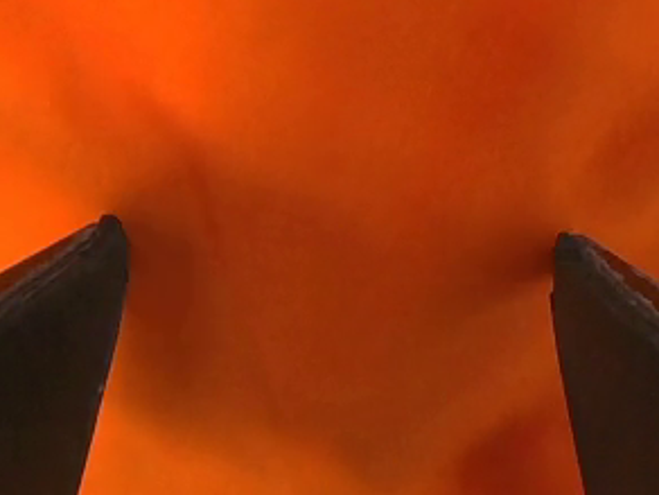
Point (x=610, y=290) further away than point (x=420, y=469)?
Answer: No
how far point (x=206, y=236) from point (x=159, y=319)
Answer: Approximately 2 cm
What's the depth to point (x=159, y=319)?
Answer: Approximately 16 cm
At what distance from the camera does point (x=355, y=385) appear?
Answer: Approximately 16 cm
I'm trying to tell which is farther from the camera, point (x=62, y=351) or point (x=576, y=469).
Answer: Point (x=576, y=469)
